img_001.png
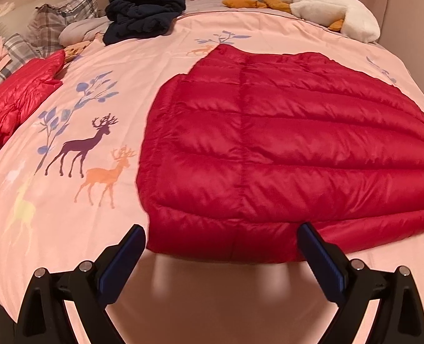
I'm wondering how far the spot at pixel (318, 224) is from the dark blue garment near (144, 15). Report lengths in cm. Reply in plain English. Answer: Just about 72.0 cm.
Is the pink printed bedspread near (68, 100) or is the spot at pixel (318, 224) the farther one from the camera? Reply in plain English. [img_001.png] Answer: The pink printed bedspread near (68, 100) is further away.
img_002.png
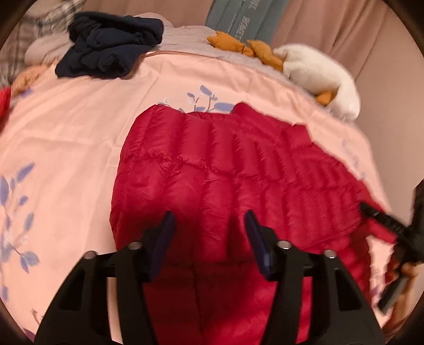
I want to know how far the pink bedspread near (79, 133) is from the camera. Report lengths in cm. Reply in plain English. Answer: I'd say 18.7 cm.
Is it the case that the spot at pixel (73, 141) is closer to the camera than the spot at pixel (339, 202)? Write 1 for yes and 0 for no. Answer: 1
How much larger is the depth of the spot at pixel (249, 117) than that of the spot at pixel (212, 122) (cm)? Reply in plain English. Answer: Around 4.4 cm, I think.
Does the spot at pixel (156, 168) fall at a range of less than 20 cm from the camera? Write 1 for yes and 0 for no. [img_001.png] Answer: 1
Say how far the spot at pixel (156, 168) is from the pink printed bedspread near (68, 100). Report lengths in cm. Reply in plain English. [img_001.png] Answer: Somewhere around 34.7 cm.
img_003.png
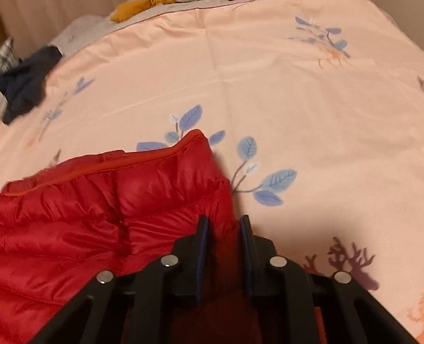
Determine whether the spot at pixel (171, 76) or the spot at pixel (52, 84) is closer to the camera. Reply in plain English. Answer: The spot at pixel (171, 76) is closer to the camera.
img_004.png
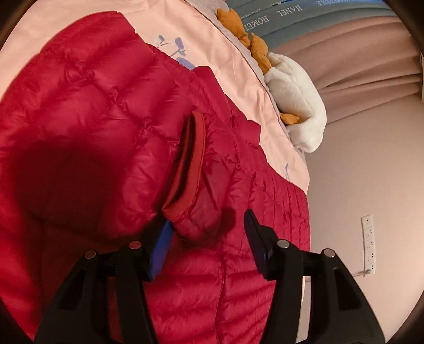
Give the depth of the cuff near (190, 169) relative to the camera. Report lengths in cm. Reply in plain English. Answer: The camera is 11.6 cm from the cuff near (190, 169).
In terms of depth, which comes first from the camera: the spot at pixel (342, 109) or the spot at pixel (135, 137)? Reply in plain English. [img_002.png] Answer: The spot at pixel (135, 137) is in front.
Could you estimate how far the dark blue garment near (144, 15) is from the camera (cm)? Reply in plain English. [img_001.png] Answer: That's 45.4 cm.
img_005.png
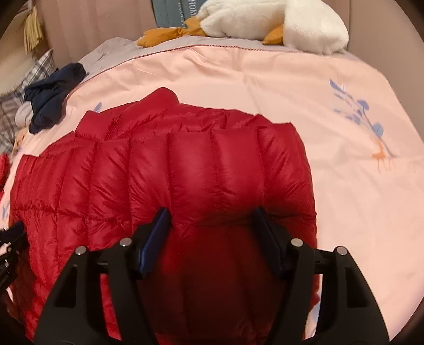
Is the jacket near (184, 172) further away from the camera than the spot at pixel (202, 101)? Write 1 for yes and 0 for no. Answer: 0
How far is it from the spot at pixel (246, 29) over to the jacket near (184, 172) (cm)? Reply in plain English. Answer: ~48.4 cm
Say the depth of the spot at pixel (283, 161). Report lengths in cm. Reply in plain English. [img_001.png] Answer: The depth is 10.8 cm.
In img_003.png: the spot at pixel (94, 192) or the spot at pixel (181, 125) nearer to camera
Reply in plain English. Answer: The spot at pixel (94, 192) is nearer the lens.
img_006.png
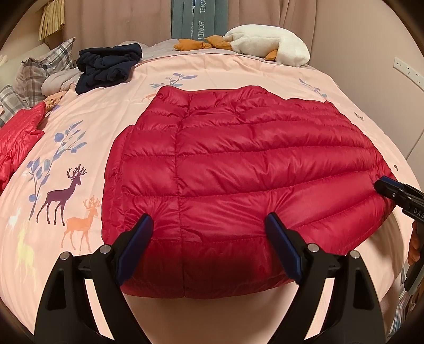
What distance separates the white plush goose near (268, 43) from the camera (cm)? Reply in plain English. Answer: Roughly 60.4 cm from the viewpoint.
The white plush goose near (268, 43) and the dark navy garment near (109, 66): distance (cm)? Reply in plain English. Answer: That's roughly 74.7 cm.
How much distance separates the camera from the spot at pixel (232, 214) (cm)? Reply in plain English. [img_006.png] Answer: Somewhere near 11.1 cm.
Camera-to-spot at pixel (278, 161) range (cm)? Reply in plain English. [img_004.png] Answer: I'd say 53.8 cm.
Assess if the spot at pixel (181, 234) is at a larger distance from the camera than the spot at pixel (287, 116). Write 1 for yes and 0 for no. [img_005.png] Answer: 0
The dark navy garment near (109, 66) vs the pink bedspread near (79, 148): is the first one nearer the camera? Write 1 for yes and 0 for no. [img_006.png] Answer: 0
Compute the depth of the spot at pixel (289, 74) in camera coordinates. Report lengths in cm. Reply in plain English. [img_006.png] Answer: It's 61.1 cm away.
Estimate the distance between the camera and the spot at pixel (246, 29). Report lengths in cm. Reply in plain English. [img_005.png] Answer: Around 33.8 cm.
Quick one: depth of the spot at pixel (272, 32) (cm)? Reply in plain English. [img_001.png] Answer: It's roughly 51.2 cm from the lens.
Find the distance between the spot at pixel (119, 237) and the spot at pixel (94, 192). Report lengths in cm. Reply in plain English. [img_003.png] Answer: roughly 3.5 cm
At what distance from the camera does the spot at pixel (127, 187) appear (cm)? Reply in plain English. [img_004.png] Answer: Around 9.3 cm.
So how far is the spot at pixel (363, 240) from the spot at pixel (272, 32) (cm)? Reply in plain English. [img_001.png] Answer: About 67.8 cm, straight-line.
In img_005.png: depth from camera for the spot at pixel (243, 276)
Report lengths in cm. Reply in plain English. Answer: The depth is 8.1 cm.
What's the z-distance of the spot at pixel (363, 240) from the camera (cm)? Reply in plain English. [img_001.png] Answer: Close to 10.0 cm.
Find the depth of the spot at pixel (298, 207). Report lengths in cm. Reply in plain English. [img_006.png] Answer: 11.1 cm from the camera.
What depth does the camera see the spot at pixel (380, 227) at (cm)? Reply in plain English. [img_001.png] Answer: Estimated at 9.5 cm.
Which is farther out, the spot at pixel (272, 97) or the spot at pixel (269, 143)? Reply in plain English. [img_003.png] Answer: The farther one is the spot at pixel (272, 97).
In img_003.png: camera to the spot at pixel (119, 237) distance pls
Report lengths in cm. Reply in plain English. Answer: Somewhere near 13.1 cm.
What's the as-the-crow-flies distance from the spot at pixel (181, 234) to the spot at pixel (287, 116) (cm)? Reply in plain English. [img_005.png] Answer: The distance is about 20.4 cm.
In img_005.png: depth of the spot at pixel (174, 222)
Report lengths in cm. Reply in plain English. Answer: The depth is 10.2 cm.
